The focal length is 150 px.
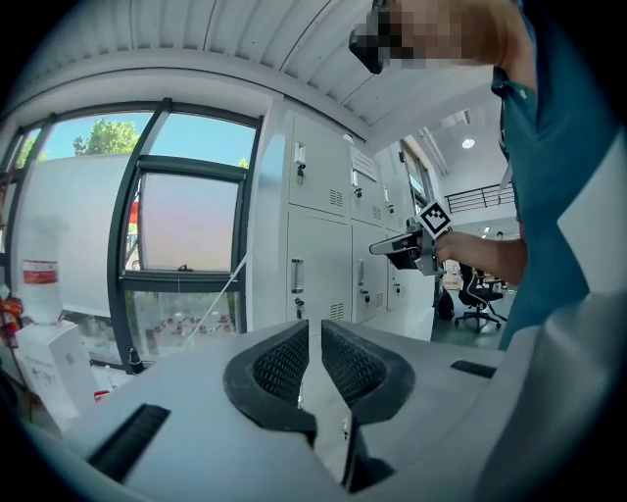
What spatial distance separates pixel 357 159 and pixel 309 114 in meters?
1.02

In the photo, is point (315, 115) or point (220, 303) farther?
point (315, 115)

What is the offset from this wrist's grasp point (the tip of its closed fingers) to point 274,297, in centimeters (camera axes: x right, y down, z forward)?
(-13.3, 10.0, 33.7)

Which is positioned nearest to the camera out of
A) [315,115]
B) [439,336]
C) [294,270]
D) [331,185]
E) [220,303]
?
[294,270]

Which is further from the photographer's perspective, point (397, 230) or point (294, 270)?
point (397, 230)

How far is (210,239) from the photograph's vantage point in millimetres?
1003

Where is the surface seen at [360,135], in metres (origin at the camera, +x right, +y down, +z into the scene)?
(0.568, -1.413, 1.533)

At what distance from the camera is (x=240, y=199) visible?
1068mm

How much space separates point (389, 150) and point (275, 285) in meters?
2.77

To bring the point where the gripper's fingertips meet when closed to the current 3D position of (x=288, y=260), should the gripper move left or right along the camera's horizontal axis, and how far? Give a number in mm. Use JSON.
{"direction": "left", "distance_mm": 89}

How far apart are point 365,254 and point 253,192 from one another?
92.7 centimetres

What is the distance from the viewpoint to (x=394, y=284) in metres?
0.81

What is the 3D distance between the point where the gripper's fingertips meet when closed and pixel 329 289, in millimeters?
440

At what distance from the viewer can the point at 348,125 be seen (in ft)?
4.59

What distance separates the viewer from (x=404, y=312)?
89.1 cm

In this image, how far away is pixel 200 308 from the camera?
2.904 feet

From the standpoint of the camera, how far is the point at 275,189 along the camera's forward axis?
19.57 inches

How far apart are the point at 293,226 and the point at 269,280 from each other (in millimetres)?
205

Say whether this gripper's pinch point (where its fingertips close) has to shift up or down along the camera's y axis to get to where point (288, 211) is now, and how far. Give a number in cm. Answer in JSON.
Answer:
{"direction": "up", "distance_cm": 17.7}

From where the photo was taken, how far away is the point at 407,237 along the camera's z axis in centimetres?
30.2

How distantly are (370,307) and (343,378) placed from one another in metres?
0.67

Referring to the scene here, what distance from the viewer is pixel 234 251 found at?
3.431 feet

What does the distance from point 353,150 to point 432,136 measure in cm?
578.6

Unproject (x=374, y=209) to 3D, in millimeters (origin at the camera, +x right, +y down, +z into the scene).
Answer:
(324, -215, 747)

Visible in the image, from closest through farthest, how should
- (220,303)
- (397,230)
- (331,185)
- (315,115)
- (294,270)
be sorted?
1. (294,270)
2. (331,185)
3. (397,230)
4. (220,303)
5. (315,115)

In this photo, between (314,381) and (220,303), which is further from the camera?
(220,303)

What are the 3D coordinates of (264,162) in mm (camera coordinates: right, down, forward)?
(-288, -498, 751)
